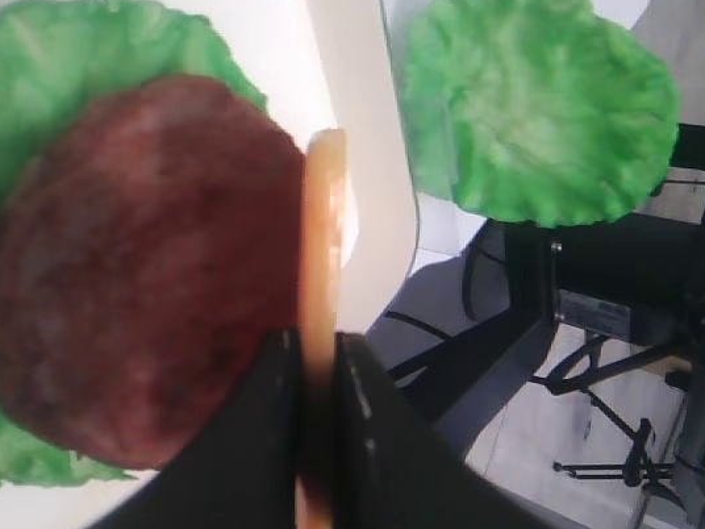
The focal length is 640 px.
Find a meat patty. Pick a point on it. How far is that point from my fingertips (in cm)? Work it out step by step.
Where the fingertips would meet: at (316, 357), depth ≈ 12.1 cm
Meat patty: at (134, 271), depth ≈ 13.3 cm
Ahead = object depth - fingertip depth = 13.3 - 12.1 = 1.2 cm
Right of the fingertips ≈ -3.7 cm
Down from the fingertips ≈ -1.5 cm
Straight-line distance = √(ahead² + right² + down²) = √(1.2² + (-3.7)² + (-1.5)²) = 4.2 cm
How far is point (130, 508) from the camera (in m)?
0.065
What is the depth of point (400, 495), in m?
0.068
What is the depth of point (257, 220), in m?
0.155
